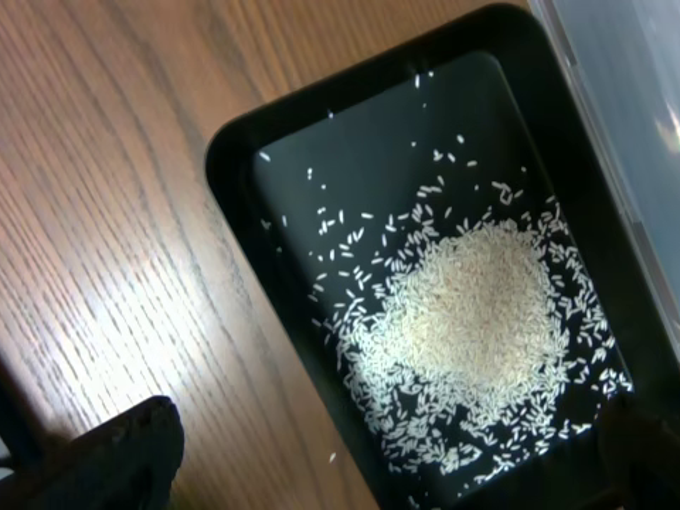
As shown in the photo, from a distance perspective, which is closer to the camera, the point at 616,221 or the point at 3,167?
the point at 616,221

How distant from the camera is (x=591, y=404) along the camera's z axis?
28.0cm

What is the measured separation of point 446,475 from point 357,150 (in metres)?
0.20

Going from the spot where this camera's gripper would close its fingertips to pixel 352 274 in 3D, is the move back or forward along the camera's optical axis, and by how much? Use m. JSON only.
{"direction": "forward", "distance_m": 0.171}

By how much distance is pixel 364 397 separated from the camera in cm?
27.3

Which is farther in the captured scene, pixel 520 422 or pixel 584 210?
pixel 520 422

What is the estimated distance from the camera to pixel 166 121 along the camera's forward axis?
0.26m

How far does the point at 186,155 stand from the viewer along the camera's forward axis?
10.26 inches

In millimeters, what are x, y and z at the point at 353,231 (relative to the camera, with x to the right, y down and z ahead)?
(8, -13, 263)

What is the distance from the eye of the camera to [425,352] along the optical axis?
27.0 centimetres

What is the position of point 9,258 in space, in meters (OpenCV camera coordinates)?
(-0.176, 0.002, 0.264)

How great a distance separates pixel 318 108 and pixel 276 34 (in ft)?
0.15

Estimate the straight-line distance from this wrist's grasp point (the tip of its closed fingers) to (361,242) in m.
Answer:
0.17

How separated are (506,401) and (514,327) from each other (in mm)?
47

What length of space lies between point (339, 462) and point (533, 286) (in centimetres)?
15.9

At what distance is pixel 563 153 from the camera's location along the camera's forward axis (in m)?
0.25

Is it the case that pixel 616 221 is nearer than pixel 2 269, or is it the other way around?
pixel 616 221

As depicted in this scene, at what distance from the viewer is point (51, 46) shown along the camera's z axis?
25.5 cm

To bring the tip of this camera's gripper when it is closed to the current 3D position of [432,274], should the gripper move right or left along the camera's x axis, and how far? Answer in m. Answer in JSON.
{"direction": "right", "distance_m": 0.046}

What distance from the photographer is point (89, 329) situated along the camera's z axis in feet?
0.88

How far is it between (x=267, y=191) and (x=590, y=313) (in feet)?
0.69

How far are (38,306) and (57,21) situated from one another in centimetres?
15.1

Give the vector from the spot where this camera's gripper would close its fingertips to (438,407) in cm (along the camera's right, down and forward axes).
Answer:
(5.1, 5.8, 17.9)

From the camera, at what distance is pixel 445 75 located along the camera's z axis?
25.9 centimetres

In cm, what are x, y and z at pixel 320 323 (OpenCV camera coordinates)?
(-1.0, 4.0, 26.8)
